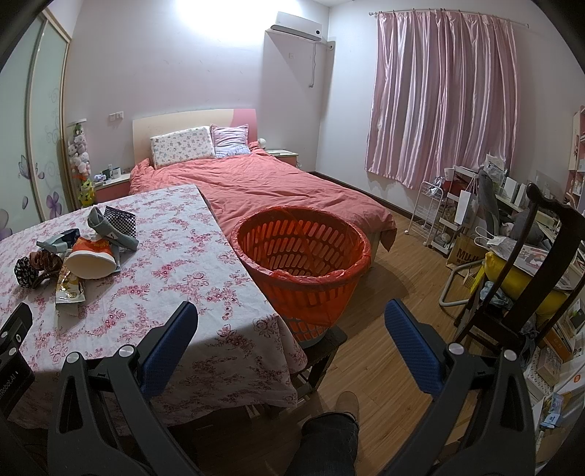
Compare the depth of the bed located at column 285, row 190 and the orange basket located at column 299, row 253; which is closer to the camera? Answer: orange basket
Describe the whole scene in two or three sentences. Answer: A bedroom with a wooden floor holds a bed with a reddish-pink cover, with a large plastic basket in front of it and a table covered in a floral cloth on the left. Long curtains hang on the right-hand wall above a cluttered area with a dark wooden chair, papers and other items. Dark gripper parts with blue pads show at the bottom of the view.
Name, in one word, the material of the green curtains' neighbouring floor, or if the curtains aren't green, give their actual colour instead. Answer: Pink
What's the range from the camera to pixel column 116, row 175 (metres)? Leave out the unit. Answer: 1.74
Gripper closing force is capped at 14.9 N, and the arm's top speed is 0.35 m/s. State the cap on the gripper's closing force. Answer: 14.9 N
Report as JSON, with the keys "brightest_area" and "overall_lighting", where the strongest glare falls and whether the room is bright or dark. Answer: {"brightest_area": "upper back wall, left of the air conditioner", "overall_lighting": "bright"}
the depth at the wooden floor located at column 370, row 342 (metres)? Leave out the unit. Answer: 0.97
